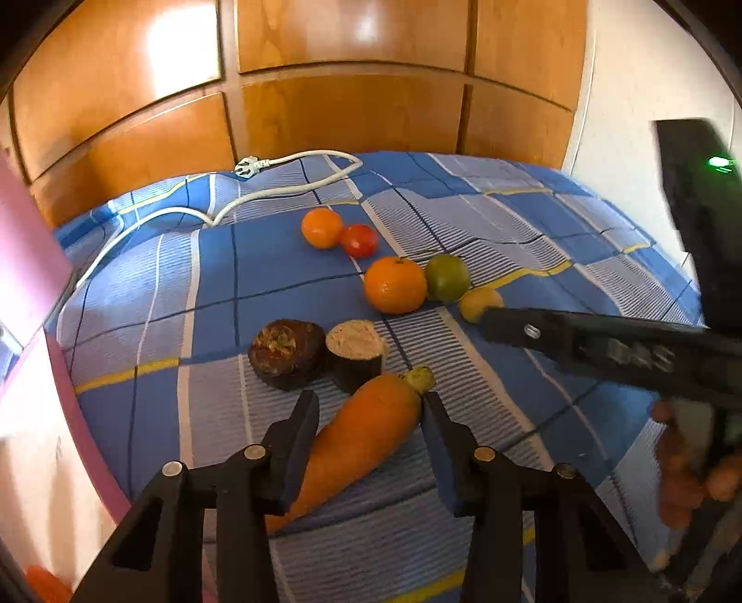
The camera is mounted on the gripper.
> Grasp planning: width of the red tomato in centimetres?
3.1cm
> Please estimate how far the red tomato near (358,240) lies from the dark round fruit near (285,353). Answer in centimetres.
11.5cm
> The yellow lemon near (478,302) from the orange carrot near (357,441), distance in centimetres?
11.8cm
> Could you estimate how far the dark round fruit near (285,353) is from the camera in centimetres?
13.7cm
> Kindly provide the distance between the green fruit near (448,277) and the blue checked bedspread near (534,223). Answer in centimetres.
19.7cm
